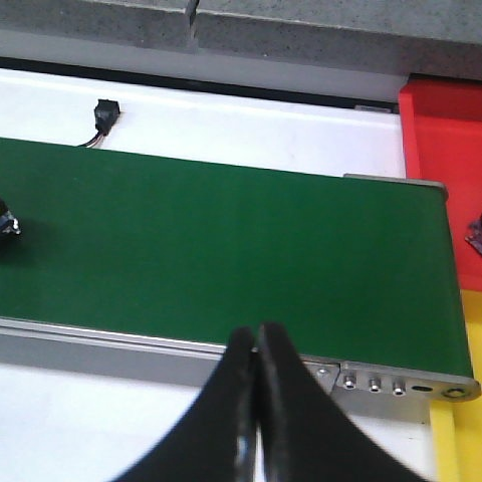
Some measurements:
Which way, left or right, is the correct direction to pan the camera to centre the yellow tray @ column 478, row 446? Right.
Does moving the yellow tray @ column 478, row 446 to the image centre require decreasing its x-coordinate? Yes.
